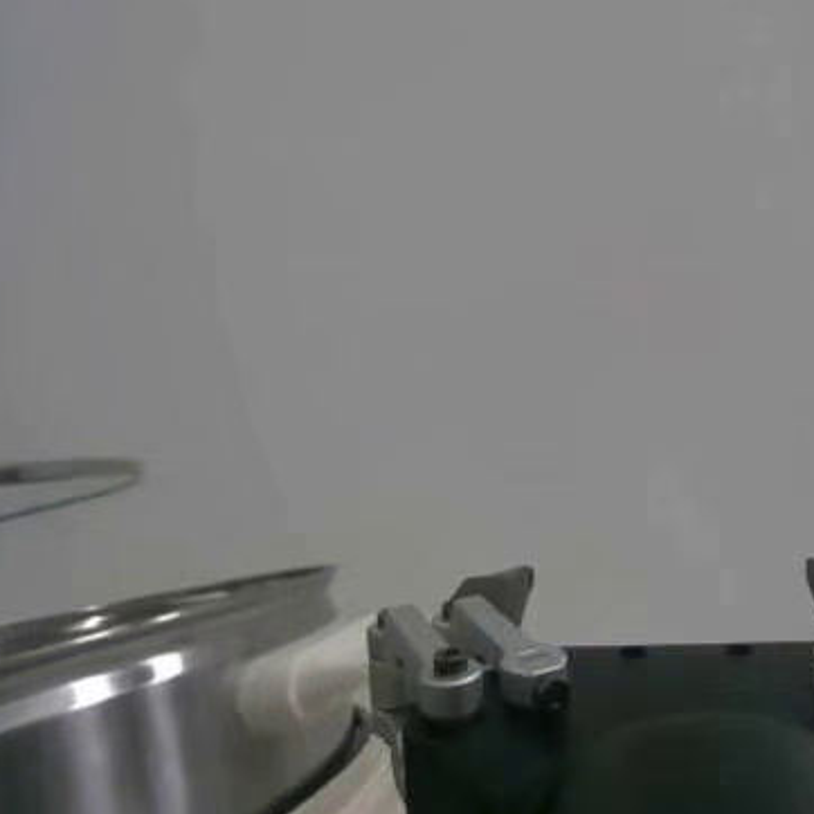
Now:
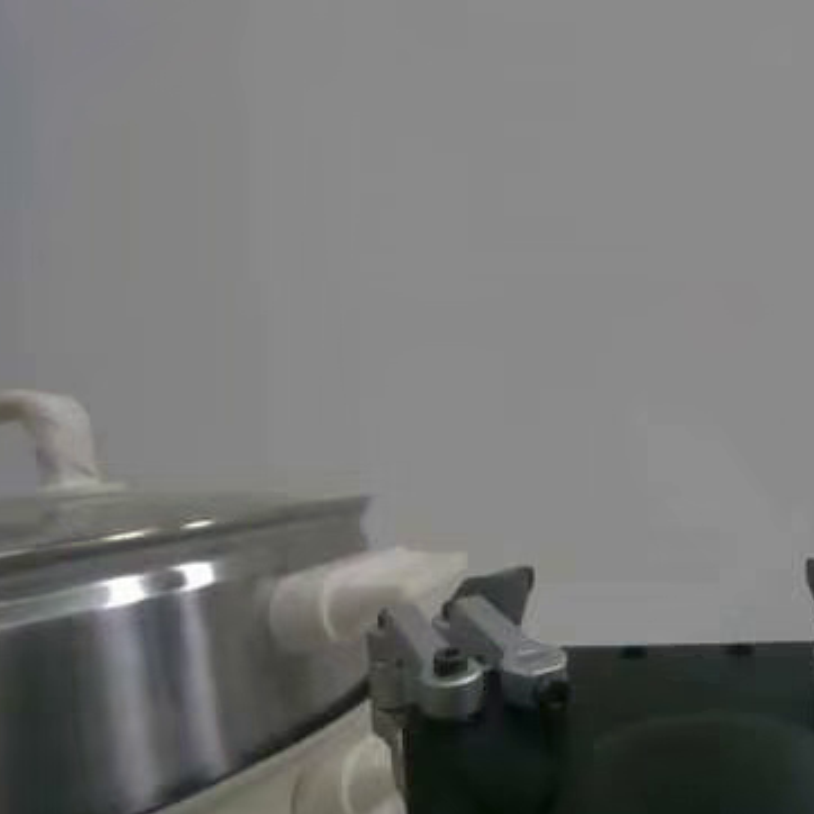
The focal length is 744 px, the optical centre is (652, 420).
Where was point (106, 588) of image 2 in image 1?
[73, 689]
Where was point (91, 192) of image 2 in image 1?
[43, 249]
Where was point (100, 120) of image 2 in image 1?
[51, 177]
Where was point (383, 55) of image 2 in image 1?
[339, 106]
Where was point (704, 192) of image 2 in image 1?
[662, 233]
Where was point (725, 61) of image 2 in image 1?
[677, 106]
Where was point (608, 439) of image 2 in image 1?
[575, 480]
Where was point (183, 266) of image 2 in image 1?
[141, 321]
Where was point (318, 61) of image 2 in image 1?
[274, 114]
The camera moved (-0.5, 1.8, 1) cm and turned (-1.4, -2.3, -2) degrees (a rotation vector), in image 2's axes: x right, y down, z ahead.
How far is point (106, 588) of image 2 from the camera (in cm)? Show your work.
Match in image 1: (73, 689)
Lens distortion: too large to triangulate
Estimated depth ≈ 19.8 cm
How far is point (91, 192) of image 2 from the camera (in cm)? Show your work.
Match in image 1: (43, 249)
Lens distortion: too large to triangulate
Estimated depth ≈ 65.0 cm
